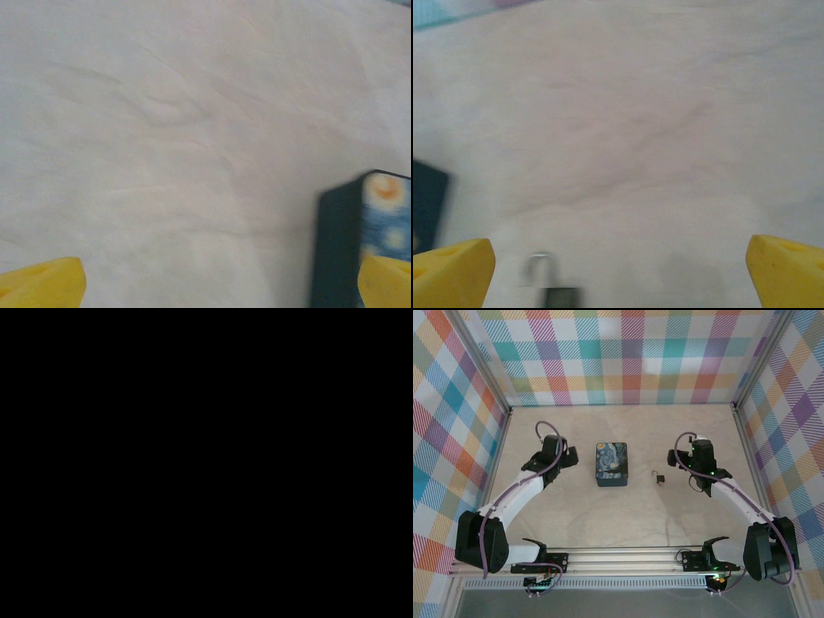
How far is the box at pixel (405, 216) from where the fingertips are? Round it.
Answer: About 0.17 m
